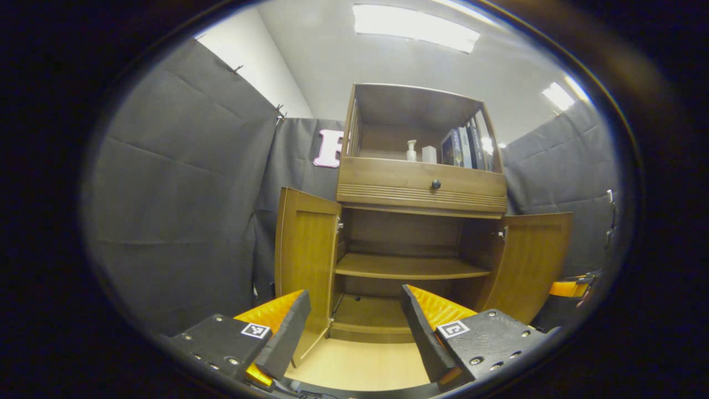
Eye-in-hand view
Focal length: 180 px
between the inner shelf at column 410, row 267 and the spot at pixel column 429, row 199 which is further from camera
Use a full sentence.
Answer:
Of the pair the inner shelf at column 410, row 267 and the spot at pixel column 429, row 199, the one farther out is the inner shelf at column 410, row 267.
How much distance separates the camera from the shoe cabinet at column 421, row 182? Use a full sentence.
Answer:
The distance from the camera to the shoe cabinet at column 421, row 182 is 0.516 meters.
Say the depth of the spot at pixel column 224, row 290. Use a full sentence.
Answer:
The distance from the camera to the spot at pixel column 224, row 290 is 0.663 meters.
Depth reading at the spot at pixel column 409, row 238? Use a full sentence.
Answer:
Seen from the camera, the spot at pixel column 409, row 238 lies at a depth of 0.846 meters.
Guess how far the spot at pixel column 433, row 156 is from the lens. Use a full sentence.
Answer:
The spot at pixel column 433, row 156 is at a depth of 0.774 meters.
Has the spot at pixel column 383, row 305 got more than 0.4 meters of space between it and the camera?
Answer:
yes
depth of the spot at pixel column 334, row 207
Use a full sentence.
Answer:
The spot at pixel column 334, row 207 is at a depth of 0.482 meters.
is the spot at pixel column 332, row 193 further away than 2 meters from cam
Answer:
no
